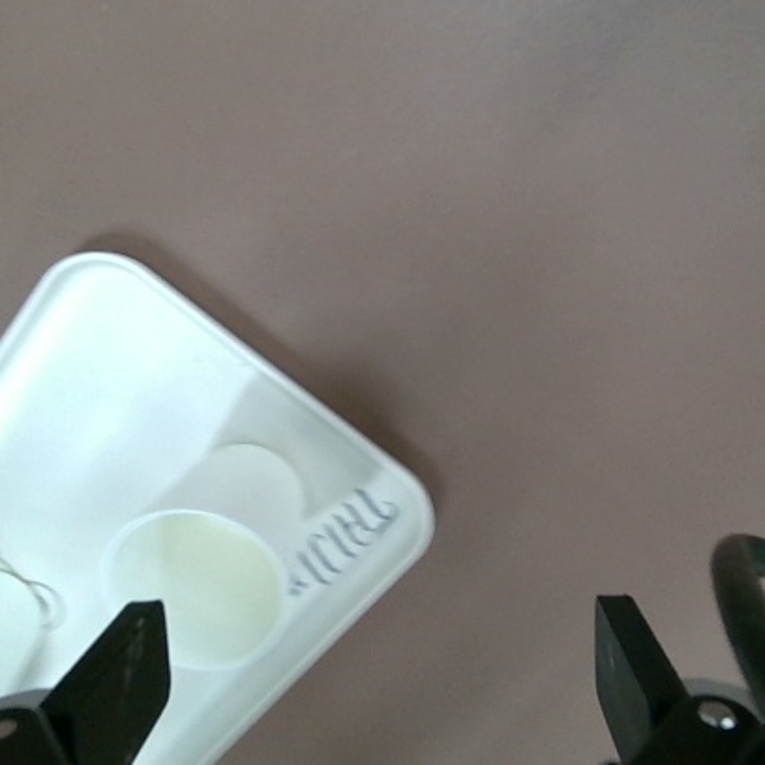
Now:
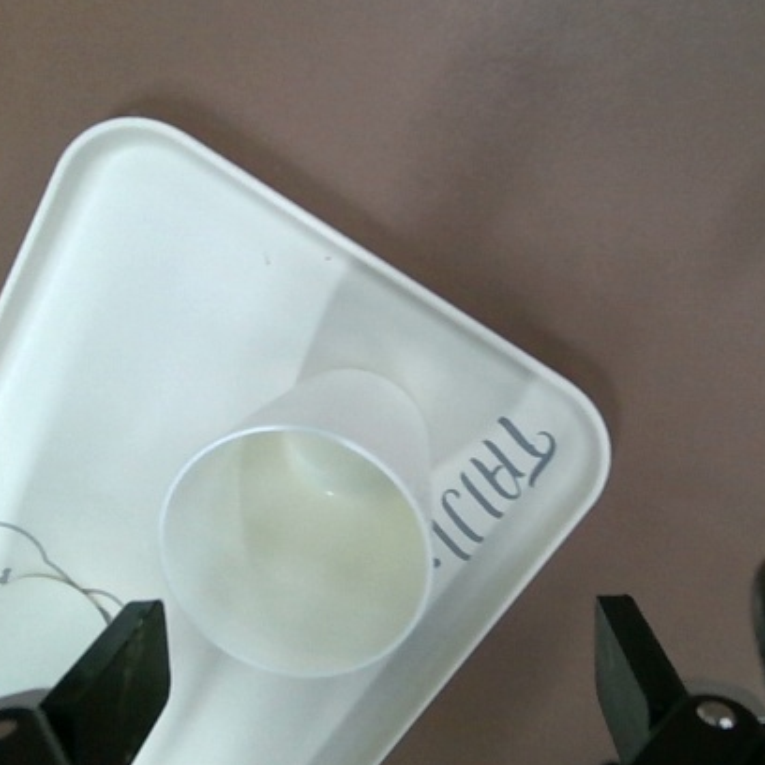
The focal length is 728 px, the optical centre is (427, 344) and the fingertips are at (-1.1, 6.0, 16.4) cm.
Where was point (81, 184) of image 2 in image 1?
[60, 293]
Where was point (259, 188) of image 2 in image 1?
[197, 315]
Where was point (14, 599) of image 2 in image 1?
out of view
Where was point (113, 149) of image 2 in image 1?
[88, 272]
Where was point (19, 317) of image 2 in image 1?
out of view
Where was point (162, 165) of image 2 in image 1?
[124, 288]
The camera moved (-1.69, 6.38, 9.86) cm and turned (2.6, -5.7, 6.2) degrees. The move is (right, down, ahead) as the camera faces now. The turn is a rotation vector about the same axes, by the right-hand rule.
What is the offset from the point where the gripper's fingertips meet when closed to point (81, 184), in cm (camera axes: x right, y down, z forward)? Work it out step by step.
Same point in image 1: (60, 293)
Lens distortion: small
With the camera's turn undone = (60, 293) rotated by (-2.6, 5.7, -6.2) degrees = (146, 362)
Shift in y = 362 - 184 = 178 px
Pixels from centre = 362 - 344 = 18 px
Depth = (focal length × move down - pixels from centre × move ahead) / shift = (728 × 6.38 - 18 × 9.86) / 178 = (4644.64 - 177.48) / 178 = 4467.16 / 178 = 25.1 cm
Right of the camera ≈ -12.1 cm
Down from the camera ≈ -5.6 cm
Offset = (right, down, depth) - fingertips = (-12.1, -5.6, 25.1) - (-1.1, 6.0, 16.4) = (-11.0, -11.6, 8.7) cm
Is that point where the fingertips would close? no
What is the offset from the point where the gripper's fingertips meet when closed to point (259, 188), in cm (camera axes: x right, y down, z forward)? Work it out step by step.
Same point in image 1: (197, 315)
Lens distortion: small
With the camera's turn undone = (197, 315) rotated by (-2.6, 5.7, -6.2) degrees = (274, 369)
Shift in y = 369 - 188 = 181 px
Pixels from centre = 369 - 344 = 25 px
Depth = (focal length × move down - pixels from centre × move ahead) / shift = (728 × 6.38 - 25 × 9.86) / 181 = (4644.64 - 246.5) / 181 = 4398.14 / 181 = 24.3 cm
Right of the camera = (x - centre x) × depth / focal length = (259 - 427) × 24.3 / 728 = -5.6 cm
Down from the camera = (y - centre y) × depth / focal length = (188 - 344) × 24.3 / 728 = -5.2 cm
Offset = (right, down, depth) - fingertips = (-5.6, -5.2, 24.3) - (-1.1, 6.0, 16.4) = (-4.5, -11.2, 7.9) cm
Is that point where the fingertips would close? no
